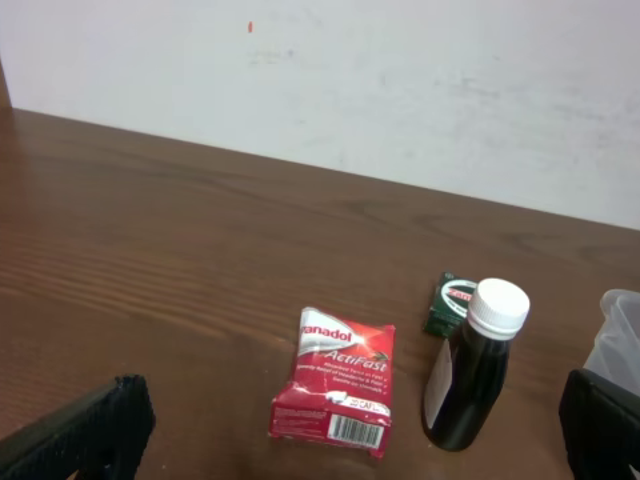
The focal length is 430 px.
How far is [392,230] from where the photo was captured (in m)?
0.501

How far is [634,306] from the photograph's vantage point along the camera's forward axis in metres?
0.260

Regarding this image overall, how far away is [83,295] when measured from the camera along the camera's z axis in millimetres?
352

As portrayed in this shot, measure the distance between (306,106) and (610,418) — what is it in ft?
1.825

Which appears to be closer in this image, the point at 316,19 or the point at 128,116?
the point at 316,19

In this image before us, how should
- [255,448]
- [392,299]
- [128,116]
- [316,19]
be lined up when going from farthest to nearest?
[128,116] → [316,19] → [392,299] → [255,448]

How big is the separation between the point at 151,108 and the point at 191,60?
0.097 meters

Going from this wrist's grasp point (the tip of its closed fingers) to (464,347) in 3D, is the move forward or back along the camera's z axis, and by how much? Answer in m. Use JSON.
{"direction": "forward", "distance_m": 0.140}

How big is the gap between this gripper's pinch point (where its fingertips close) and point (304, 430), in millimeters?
184

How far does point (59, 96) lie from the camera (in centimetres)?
64.7

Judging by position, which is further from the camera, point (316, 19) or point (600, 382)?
point (316, 19)

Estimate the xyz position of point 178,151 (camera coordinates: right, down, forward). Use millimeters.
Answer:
(-195, -123, 612)

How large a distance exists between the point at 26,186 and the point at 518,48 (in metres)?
0.579

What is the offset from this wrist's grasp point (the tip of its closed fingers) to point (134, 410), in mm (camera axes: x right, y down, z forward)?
(-43, 1, -4)

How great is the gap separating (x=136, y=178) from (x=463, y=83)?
0.416 m

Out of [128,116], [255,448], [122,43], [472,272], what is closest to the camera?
[255,448]

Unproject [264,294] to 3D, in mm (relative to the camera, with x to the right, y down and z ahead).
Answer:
(-47, 47, 379)

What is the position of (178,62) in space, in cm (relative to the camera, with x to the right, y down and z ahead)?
(-18.8, -23.7, 58.7)

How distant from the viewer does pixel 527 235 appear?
530mm

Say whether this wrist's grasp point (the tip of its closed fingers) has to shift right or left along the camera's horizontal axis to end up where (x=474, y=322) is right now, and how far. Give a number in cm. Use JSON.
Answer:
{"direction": "right", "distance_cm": 7.8}

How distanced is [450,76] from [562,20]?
135mm

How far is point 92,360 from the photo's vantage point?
301 mm

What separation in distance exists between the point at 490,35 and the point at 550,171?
197 millimetres

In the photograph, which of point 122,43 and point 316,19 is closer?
point 316,19

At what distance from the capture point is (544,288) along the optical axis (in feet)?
1.433

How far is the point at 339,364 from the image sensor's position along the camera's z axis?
0.271 meters

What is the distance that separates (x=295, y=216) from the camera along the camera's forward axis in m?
0.497
